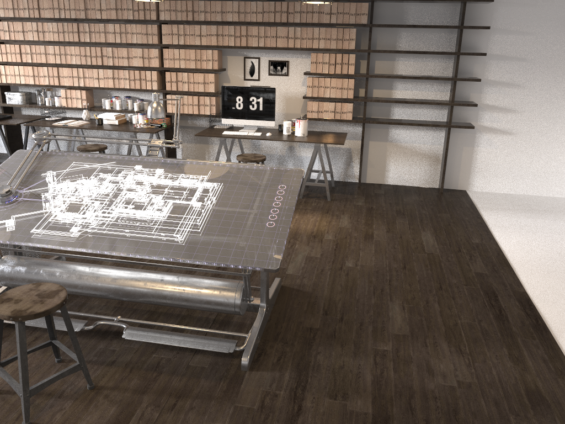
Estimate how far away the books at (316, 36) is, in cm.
561.8
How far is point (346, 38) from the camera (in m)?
5.53
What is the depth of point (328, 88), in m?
5.72
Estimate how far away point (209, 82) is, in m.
5.96
